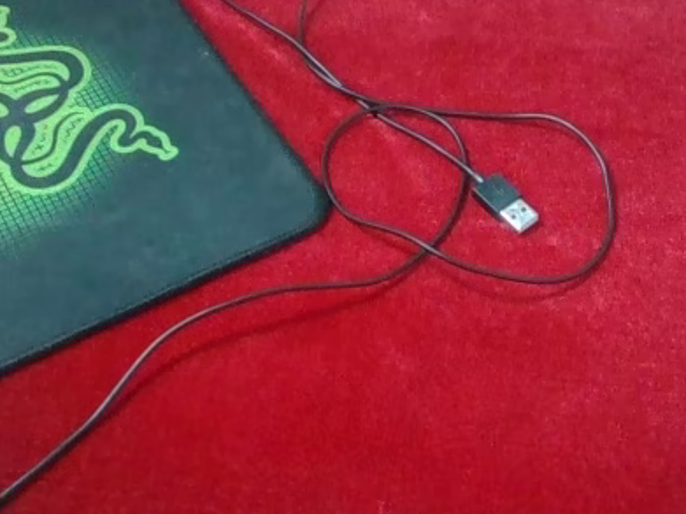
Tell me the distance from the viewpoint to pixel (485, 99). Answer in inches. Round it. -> 20 inches
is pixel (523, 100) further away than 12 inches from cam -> yes
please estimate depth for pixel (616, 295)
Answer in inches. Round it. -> 17 inches
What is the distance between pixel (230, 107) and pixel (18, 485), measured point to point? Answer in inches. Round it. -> 8 inches
